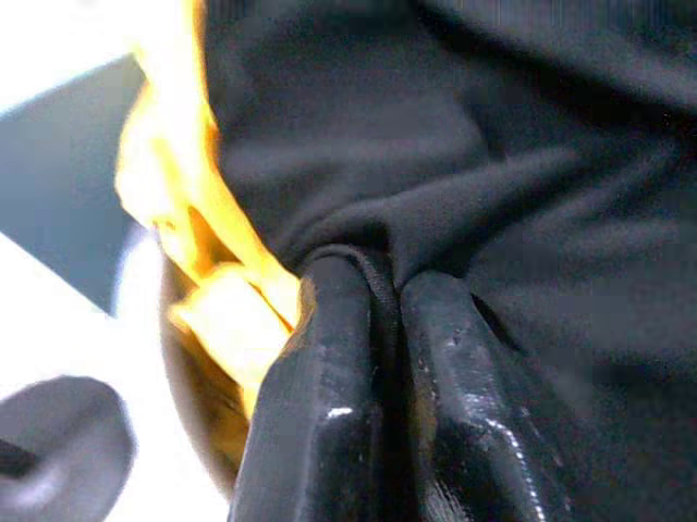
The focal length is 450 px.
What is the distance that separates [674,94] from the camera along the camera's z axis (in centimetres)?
8.4

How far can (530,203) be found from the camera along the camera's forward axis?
0.299ft

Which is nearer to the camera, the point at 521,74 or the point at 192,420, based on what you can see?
the point at 521,74

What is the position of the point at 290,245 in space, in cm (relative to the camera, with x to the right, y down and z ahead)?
(-1.5, -0.3, 10.8)

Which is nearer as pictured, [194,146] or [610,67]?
[610,67]

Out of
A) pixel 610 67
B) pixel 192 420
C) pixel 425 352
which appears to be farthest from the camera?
pixel 192 420

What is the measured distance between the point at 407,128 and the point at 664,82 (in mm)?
50

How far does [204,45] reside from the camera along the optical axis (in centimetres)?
11.5

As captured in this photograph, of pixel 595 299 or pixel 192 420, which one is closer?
pixel 595 299

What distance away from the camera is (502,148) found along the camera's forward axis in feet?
0.30

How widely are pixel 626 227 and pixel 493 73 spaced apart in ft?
0.14

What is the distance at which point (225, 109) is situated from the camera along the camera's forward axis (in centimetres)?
11.0

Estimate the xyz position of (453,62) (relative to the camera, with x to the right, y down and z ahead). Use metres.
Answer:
(0.022, -0.043, 0.095)

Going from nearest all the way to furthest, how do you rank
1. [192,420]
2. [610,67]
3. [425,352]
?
[425,352]
[610,67]
[192,420]

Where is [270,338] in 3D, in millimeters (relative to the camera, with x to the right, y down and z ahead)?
(-22, 21, 119)

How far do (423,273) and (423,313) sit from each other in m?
0.01

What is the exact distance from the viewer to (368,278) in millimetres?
80

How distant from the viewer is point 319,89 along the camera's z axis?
10.0 centimetres

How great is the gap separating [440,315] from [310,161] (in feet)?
0.17

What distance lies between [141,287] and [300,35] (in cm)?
9.2

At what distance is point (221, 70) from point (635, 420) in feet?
0.39

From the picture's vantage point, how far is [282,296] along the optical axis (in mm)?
117

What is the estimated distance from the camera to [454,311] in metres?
0.07
